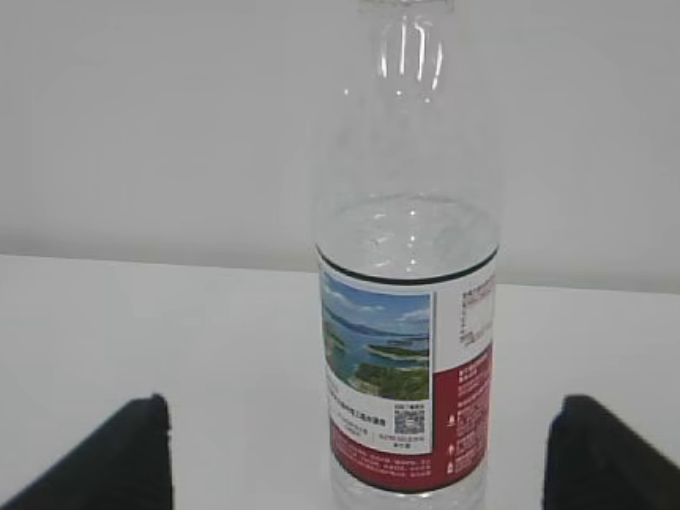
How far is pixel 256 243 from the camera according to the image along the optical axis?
51.7cm

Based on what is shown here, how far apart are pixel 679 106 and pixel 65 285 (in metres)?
0.382

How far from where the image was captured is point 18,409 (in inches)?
15.49

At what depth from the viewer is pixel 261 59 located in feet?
1.487

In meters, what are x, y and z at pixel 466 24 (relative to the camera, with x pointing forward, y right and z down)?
(0.422, 0.069, -0.125)

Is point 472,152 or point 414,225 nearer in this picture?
point 414,225

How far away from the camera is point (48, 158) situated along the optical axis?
20.19 inches

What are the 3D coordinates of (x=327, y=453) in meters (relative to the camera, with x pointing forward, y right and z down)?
(0.355, -0.006, 0.091)

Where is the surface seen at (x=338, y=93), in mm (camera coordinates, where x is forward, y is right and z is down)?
(455, -1, -94)

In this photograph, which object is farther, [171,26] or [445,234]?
[171,26]

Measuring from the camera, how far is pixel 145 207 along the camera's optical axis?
51.9cm

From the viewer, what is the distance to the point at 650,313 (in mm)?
442

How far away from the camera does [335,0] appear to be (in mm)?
429

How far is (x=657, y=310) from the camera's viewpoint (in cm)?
44.5

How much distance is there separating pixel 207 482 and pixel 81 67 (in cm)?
27.0

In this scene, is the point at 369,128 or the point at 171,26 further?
the point at 171,26

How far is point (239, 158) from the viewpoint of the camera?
0.488 metres

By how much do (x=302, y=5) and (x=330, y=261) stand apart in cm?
23.0

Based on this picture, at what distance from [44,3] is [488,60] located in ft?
0.846

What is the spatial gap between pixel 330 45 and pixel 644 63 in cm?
17.2
